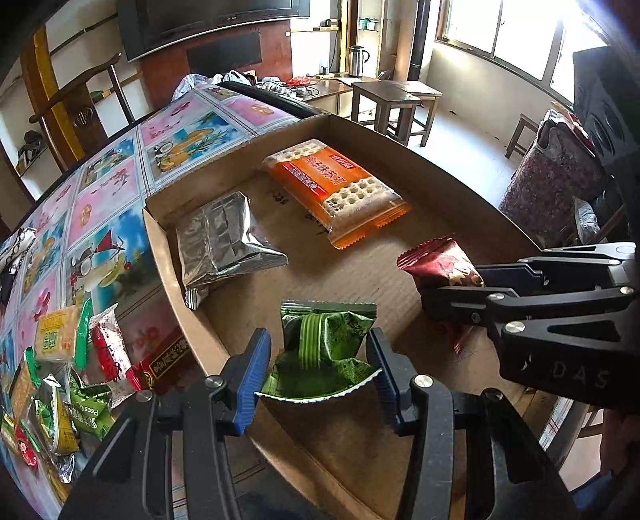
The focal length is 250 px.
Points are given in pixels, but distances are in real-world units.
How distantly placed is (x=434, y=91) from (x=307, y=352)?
1.883 metres

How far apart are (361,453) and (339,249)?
4.95 inches

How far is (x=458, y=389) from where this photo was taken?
0.119 m

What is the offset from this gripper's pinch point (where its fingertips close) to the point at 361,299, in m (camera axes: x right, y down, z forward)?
(0.027, -0.016, 0.021)

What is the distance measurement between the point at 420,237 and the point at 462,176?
170.5 cm

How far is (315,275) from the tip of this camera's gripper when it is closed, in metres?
0.043

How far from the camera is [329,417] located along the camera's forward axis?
117 mm

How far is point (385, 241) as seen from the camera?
173 millimetres

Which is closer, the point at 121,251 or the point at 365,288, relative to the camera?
the point at 365,288

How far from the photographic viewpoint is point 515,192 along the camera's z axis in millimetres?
1011

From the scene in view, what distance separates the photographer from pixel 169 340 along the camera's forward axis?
127 millimetres

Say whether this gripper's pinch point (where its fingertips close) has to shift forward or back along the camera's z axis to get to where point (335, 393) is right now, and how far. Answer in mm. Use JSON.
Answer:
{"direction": "back", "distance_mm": 43}

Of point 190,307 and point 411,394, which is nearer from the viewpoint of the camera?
point 411,394

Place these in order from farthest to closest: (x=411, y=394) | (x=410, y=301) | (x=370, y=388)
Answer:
(x=410, y=301) → (x=370, y=388) → (x=411, y=394)

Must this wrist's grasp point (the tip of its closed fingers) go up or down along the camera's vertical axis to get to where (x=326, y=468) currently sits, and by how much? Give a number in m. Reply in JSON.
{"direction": "down", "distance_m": 0.074}

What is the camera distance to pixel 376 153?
210mm

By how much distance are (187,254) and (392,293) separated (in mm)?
139

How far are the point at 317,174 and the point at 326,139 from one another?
8.2 centimetres

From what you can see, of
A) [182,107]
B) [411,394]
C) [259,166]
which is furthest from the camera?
[182,107]

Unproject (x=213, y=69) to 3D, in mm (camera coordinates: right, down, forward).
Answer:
(-667, -1264, 1061)

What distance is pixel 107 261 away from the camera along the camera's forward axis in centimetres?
17.7

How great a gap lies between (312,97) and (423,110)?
4.434 feet

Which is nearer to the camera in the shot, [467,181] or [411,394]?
[411,394]

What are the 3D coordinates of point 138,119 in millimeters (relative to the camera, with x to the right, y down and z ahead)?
(-412, -342, 369)

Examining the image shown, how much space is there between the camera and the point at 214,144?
0.267m

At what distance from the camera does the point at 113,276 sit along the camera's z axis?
16.8 centimetres

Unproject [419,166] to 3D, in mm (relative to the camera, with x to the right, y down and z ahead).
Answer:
(85, -87, 184)
